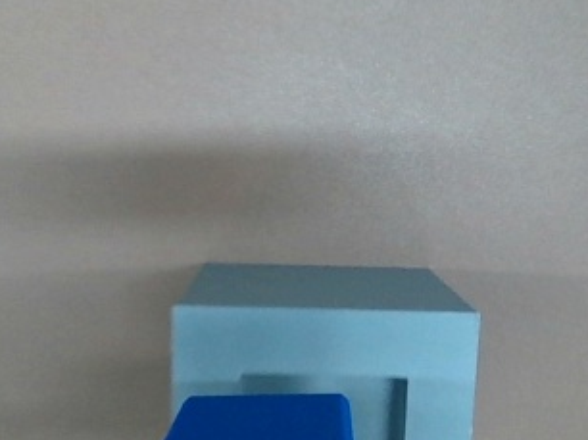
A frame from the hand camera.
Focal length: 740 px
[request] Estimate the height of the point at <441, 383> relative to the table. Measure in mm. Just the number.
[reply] 79
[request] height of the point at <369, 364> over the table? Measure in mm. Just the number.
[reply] 79
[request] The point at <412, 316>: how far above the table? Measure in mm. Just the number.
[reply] 79
